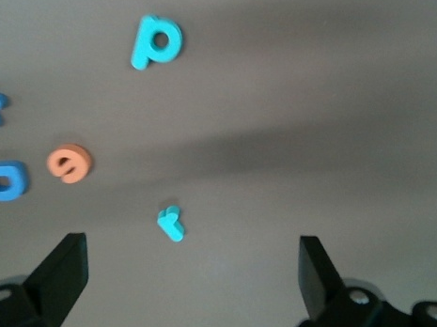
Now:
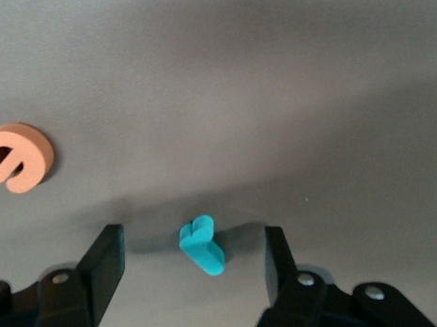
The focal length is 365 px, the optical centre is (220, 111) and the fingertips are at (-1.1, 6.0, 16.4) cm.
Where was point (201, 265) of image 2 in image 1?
[169, 235]
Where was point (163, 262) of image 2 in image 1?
[147, 231]
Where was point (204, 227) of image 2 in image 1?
[173, 213]
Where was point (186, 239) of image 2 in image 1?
[161, 219]
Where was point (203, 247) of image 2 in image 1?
[171, 224]
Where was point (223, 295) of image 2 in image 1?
[181, 254]
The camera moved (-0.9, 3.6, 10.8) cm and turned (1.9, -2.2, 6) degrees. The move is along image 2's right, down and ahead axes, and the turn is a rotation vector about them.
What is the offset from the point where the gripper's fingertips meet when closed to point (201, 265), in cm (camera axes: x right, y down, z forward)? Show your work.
Same point in image 1: (169, 235)
Lens distortion: small
With the camera's turn undone = (169, 235) rotated by (-1.9, 2.2, -6) degrees = (197, 252)
Shift in y = 252 - 265 = -13 px
Pixels from centre = 252 - 111 = 141 px
Depth = (focal length * move down - pixels from centre * move ahead) / shift = (365 * 3.6 - 141 * 10.8) / (-13) = (1314 - 1522.8) / (-13) = -208.8 / (-13) = 16.1 cm
Right of the camera = (x - centre x) * depth / focal length = (201 - 220) * 16.1 / 365 = -0.8 cm
Down from the camera = (y - centre y) * depth / focal length = (265 - 111) * 16.1 / 365 = 6.8 cm
Offset = (right, down, depth) - fingertips = (-0.8, 6.8, 16.1) - (-1.1, 6.0, 16.4) = (0.3, 0.8, -0.3) cm
Between the fingers? yes
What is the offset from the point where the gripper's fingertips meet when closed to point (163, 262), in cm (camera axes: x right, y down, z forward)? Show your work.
Same point in image 1: (147, 231)
Lens distortion: small
With the camera's turn undone = (147, 231) rotated by (-1.9, 2.2, -6) degrees = (174, 250)
Shift in y = 250 - 262 = -12 px
Pixels from centre = 250 - 111 = 139 px
Depth = (focal length * move down - pixels from centre * move ahead) / shift = (365 * 3.6 - 139 * 10.8) / (-12) = (1314 - 1501.2) / (-12) = -187.2 / (-12) = 15.6 cm
Right of the camera = (x - centre x) * depth / focal length = (163 - 220) * 15.6 / 365 = -2.4 cm
Down from the camera = (y - centre y) * depth / focal length = (262 - 111) * 15.6 / 365 = 6.5 cm
Offset = (right, down, depth) - fingertips = (-2.4, 6.5, 15.6) - (-1.1, 6.0, 16.4) = (-1.3, 0.5, -0.8) cm
Between the fingers? yes
